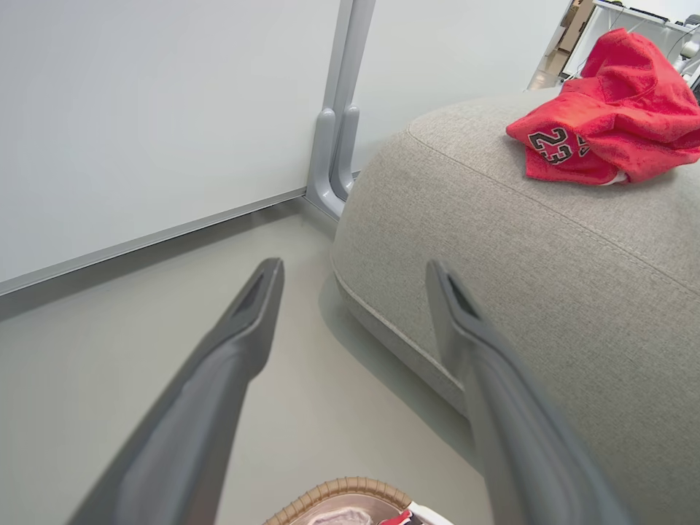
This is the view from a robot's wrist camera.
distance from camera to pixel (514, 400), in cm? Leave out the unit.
6.4

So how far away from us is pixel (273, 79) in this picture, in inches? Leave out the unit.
20.0

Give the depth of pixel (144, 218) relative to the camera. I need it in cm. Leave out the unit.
48.9

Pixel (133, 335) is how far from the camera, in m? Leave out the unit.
0.473

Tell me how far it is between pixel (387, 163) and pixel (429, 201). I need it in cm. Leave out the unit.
7.0

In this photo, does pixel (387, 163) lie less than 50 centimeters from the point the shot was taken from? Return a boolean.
True

